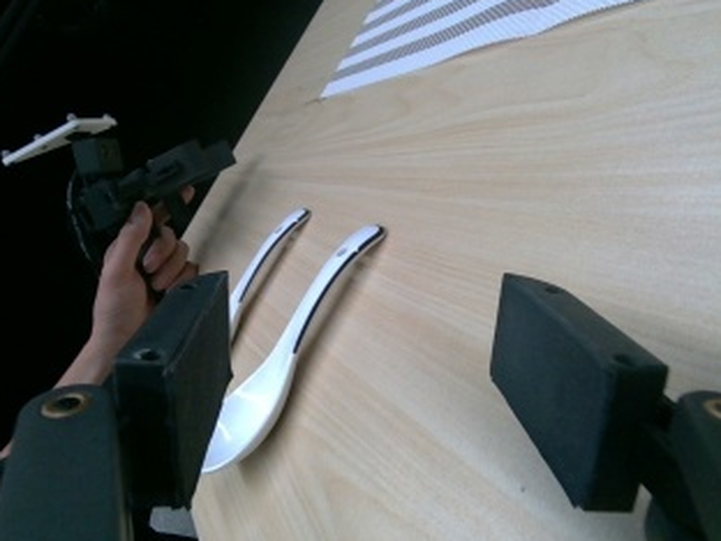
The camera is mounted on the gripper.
Input: The spot at pixel [495, 195] is how far from the camera, in cm?
Output: ~18.6 centimetres.
Input: Is the spot at pixel [130, 144] less than 40 centimetres away from where the picture was taken?
Output: No.
Input: How far away from the viewer does the spot at pixel [625, 58] sit, in cm?
Output: ~17.0 centimetres.
Input: Is the distance from the camera to the spot at pixel [280, 31] greater than the distance to the spot at pixel [366, 475]?
Output: Yes.
Input: Based on this photo, what's the distance between the spot at pixel [495, 195] and the spot at pixel [625, 58], in cm?
Output: ~5.8 centimetres.
Input: which one is more distant the spot at pixel [301, 394] or the spot at pixel [689, 112]
Output: The spot at pixel [301, 394].
